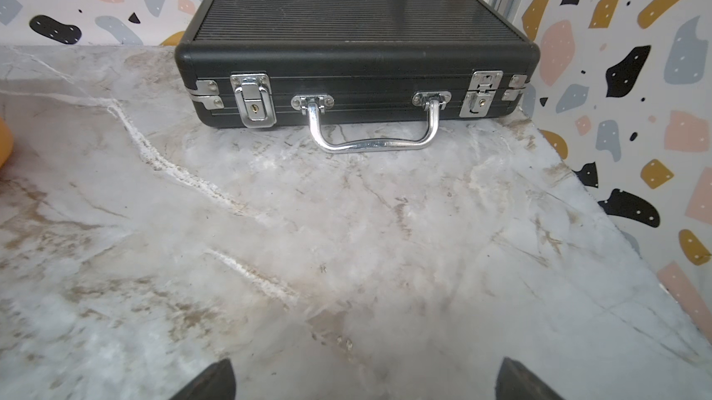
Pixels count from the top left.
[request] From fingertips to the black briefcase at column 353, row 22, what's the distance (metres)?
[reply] 0.260 metres
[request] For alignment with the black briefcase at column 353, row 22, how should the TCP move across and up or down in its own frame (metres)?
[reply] left: 0.014 metres, up: 0.121 metres
